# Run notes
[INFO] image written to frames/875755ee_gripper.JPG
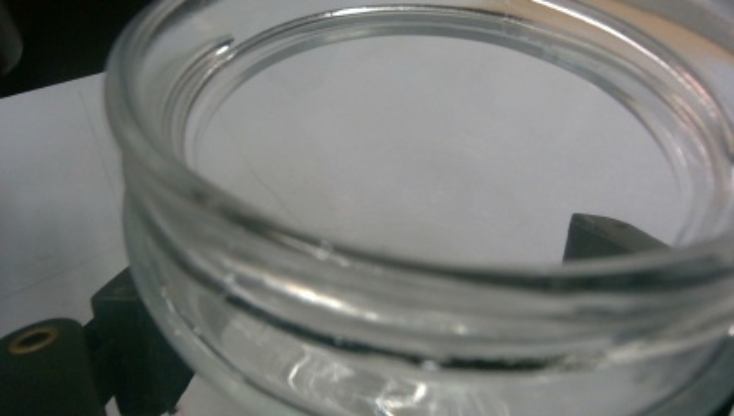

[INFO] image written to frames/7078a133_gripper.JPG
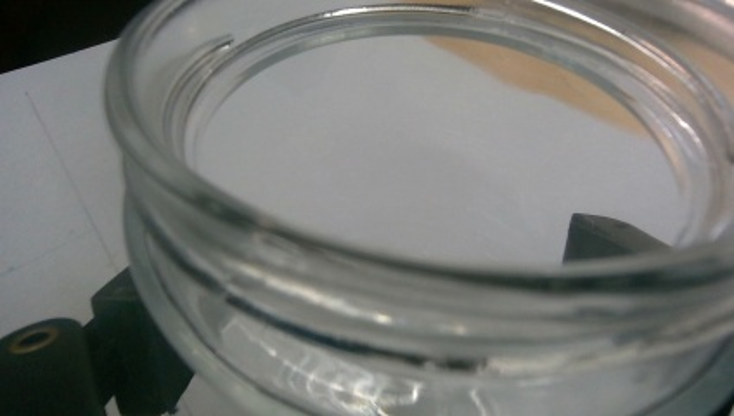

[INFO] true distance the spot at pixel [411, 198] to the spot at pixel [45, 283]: 8.1 inches.
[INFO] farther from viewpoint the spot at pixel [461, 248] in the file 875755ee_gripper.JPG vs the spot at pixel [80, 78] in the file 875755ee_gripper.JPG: The spot at pixel [80, 78] in the file 875755ee_gripper.JPG.
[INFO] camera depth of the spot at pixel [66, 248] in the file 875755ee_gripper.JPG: 9.4 inches.
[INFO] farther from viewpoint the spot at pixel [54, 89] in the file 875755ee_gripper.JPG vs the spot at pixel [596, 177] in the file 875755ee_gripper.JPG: The spot at pixel [54, 89] in the file 875755ee_gripper.JPG.
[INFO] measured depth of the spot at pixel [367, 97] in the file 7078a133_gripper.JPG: 12.0 inches.
